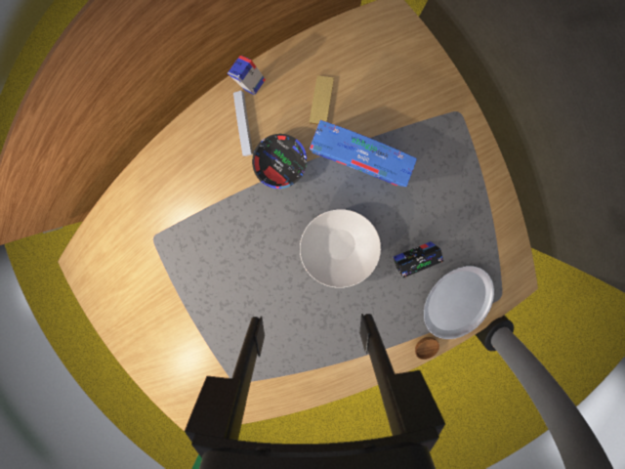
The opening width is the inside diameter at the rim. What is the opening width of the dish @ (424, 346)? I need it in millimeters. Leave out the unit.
53
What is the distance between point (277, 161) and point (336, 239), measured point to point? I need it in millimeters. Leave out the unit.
172
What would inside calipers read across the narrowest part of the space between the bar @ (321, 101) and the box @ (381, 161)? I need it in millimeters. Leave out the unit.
7
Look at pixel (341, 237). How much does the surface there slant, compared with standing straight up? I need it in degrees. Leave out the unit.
90
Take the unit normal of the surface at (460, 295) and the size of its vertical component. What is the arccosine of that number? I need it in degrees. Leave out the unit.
0
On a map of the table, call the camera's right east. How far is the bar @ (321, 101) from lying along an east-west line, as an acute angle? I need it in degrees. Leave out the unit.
81
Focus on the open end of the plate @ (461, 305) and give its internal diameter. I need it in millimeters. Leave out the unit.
168
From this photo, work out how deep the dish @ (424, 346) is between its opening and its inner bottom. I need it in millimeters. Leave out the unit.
13
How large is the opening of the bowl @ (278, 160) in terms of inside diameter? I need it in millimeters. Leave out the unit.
85
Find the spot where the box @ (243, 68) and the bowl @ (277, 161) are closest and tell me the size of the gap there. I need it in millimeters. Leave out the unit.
92
